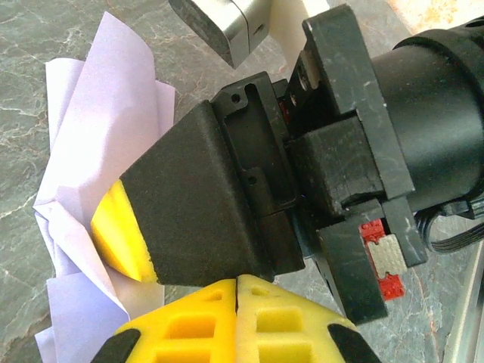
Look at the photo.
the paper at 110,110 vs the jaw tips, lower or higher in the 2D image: Higher.
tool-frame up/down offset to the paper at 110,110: Up: 4 cm.
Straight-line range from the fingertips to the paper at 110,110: 10 cm.
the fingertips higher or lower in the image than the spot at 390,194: Lower.
